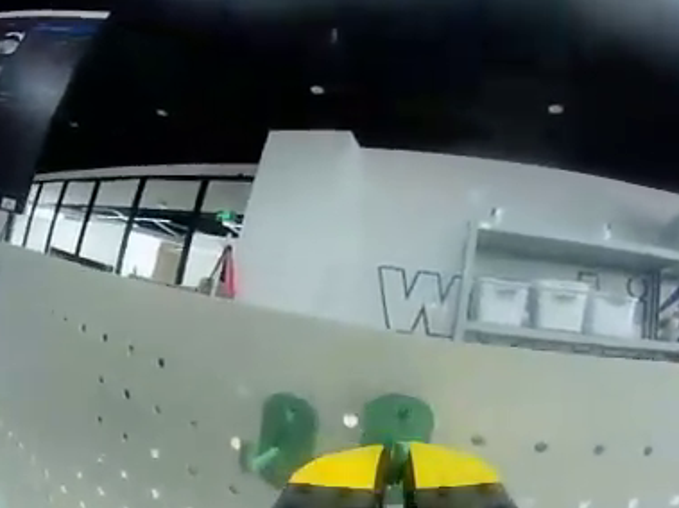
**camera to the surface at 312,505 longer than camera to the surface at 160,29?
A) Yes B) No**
B)

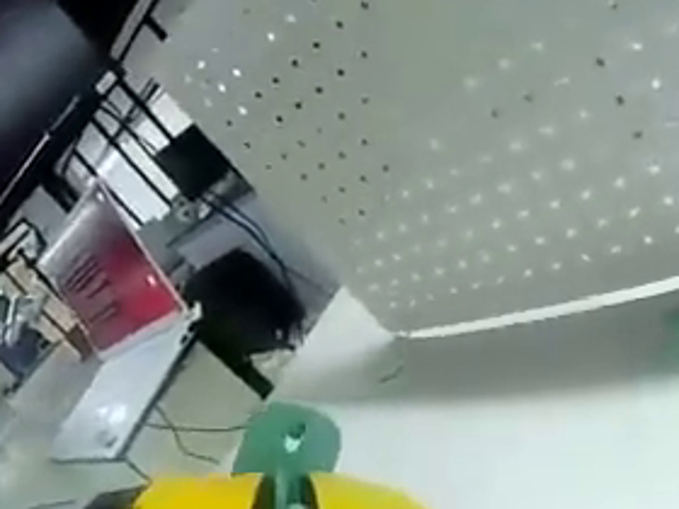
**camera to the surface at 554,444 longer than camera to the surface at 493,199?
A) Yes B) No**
B)

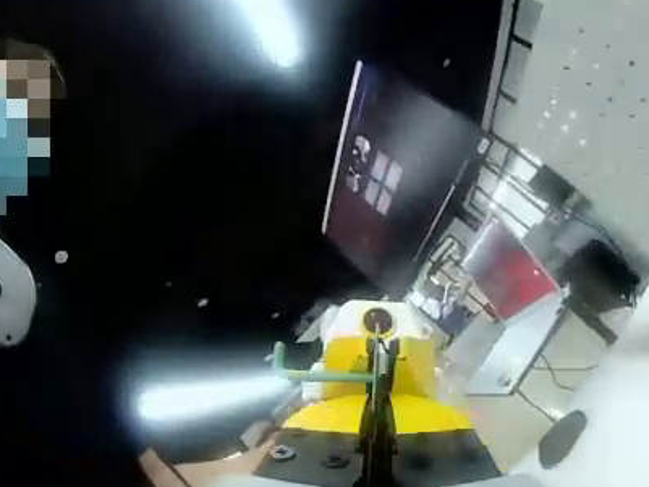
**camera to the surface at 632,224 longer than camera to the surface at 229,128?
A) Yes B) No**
B)

